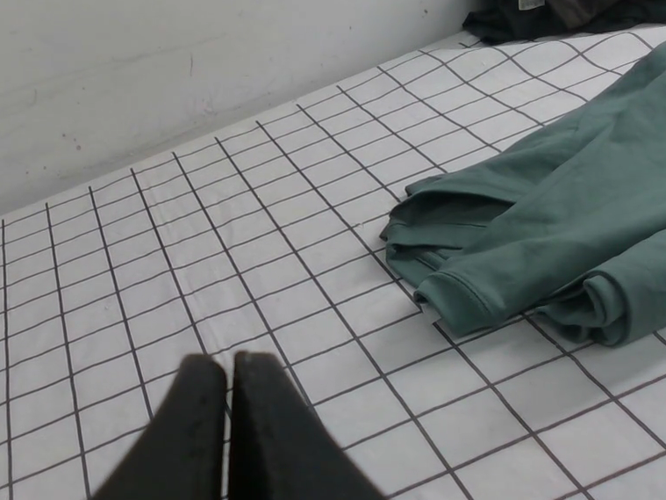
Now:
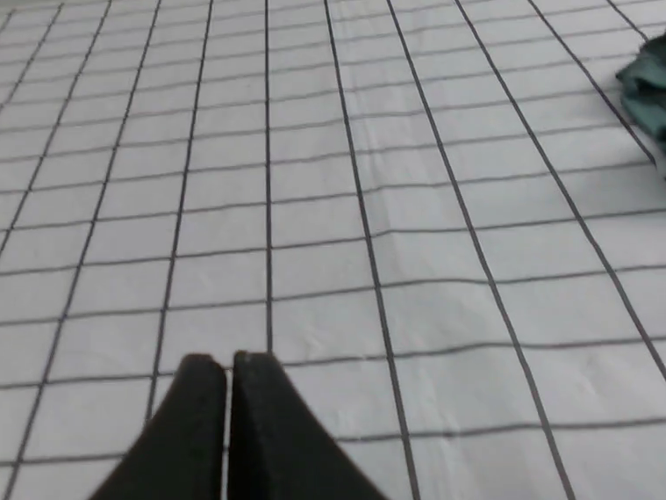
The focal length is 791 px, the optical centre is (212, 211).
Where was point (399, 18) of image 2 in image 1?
[210, 213]
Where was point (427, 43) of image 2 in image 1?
[237, 234]
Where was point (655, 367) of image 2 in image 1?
[460, 492]
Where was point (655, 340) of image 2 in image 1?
[456, 469]
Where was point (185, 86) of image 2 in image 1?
[51, 321]
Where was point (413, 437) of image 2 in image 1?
out of view
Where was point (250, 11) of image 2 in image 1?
[86, 229]
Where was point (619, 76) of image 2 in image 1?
[382, 237]
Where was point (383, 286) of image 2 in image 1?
hidden
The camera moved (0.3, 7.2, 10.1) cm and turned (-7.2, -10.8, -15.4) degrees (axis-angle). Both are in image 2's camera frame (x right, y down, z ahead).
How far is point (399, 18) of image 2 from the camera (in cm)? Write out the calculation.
Match in image 1: (210, 213)
Lens distortion: small
Corrected for the turn = (210, 213) rotated by (7.2, 10.8, 15.4) degrees = (373, 133)
Disparity in y = 133 − 18 = 115 px
Pixels from centre = 133 − 211 = -78 px
Depth = (focal length × move down − pixels from centre × move ahead) ÷ disparity = (791 × 7.2 − (-78) × 10.1) ÷ 115 = (5695.2 − (-787.8)) ÷ 115 = 6483 ÷ 115 = 56.4 cm
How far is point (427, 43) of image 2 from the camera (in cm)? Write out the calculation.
Match in image 1: (237, 234)
Lens distortion: small
Corrected for the turn = (237, 234) rotated by (7.2, 10.8, 15.4) degrees = (394, 161)
Disparity in y = 161 − 43 = 118 px
Pixels from centre = 161 − 211 = -50 px
Depth = (focal length × move down − pixels from centre × move ahead) ÷ disparity = (791 × 7.2 − (-50) × 10.1) ÷ 118 = (5695.2 − (-505)) ÷ 118 = 6200.2 ÷ 118 = 52.5 cm
